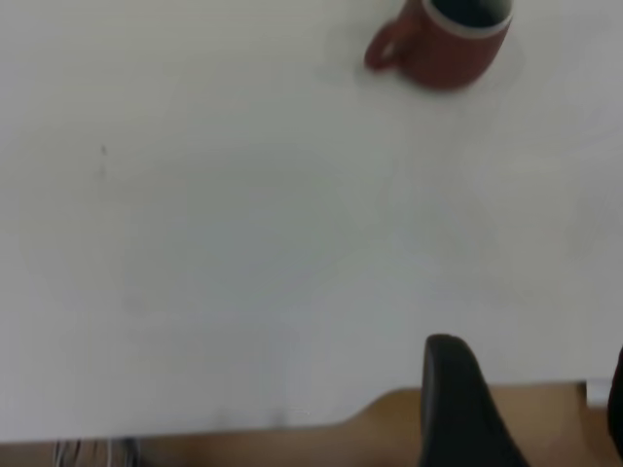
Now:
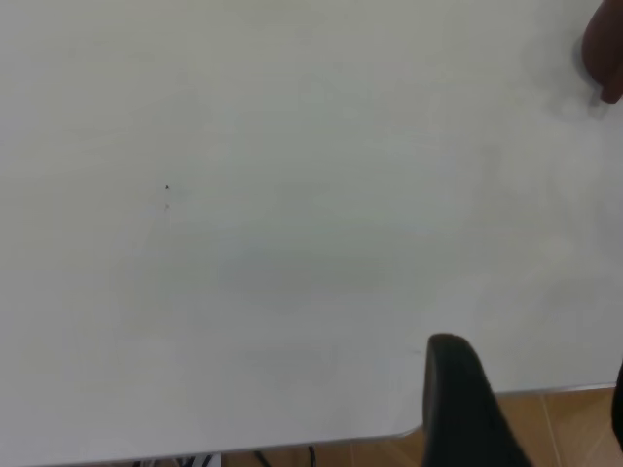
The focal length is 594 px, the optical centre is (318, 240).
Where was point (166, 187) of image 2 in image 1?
[103, 148]
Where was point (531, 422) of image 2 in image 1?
hidden
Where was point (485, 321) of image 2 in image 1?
[427, 317]
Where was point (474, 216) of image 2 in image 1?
[427, 206]
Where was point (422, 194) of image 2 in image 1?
[378, 178]
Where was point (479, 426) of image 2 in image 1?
on the gripper
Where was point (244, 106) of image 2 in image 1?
[194, 61]
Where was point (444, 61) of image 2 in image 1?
hidden
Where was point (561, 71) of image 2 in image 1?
[530, 54]
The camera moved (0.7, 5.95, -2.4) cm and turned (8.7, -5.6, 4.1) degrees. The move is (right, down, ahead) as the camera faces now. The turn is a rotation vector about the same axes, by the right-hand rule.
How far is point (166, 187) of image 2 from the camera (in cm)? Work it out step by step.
Match in image 1: (103, 148)
Lens distortion: small
Corrected for the turn = (103, 148) rotated by (-8.7, 5.6, -4.1) degrees = (166, 253)
Parallax in y = 253 - 187 = 66 px
Pixels from centre = 253 - 240 = 13 px
Depth = (focal length · move down - pixels from centre · move ahead) / parallax = (594 · 5.95 - 13 · (-2.4)) / 66 = (3534.3 - (-31.2)) / 66 = 3565.5 / 66 = 54.0 cm
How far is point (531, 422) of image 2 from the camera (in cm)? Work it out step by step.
Match in image 1: hidden, so can't triangulate
Depth by eye ≈ 129.1 cm
